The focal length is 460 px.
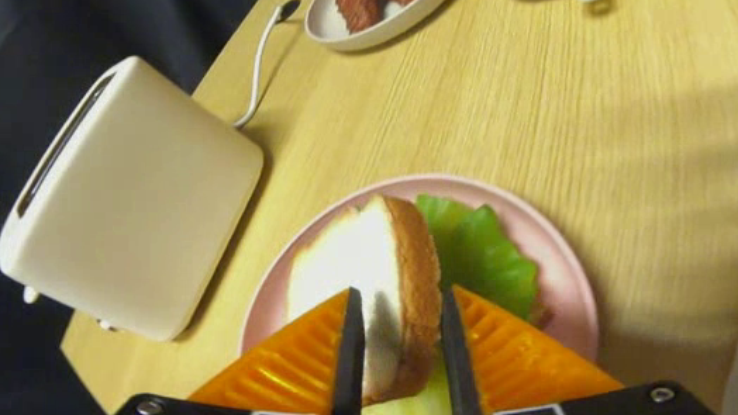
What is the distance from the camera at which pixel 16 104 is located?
78.6 centimetres

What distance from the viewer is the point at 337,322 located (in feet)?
0.431

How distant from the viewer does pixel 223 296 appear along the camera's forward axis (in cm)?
36.6

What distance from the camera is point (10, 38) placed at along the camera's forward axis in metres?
0.745

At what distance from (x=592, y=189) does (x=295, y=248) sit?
0.179 m

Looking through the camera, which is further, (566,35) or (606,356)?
(566,35)

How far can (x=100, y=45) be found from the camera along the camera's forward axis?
3.004ft

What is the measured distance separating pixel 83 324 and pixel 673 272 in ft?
2.066

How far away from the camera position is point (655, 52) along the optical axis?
0.226 m

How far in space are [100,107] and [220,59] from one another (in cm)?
44.6

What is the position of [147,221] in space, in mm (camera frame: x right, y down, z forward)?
(-165, 20, 321)

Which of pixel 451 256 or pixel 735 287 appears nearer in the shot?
pixel 735 287

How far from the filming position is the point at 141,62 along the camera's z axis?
31.2 cm

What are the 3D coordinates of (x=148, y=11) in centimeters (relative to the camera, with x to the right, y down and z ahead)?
(-56.2, -52.1, 95.6)

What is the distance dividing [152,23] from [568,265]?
1.143 metres

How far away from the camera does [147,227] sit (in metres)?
0.322

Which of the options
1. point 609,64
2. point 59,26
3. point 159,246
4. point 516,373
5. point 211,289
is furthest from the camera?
point 59,26
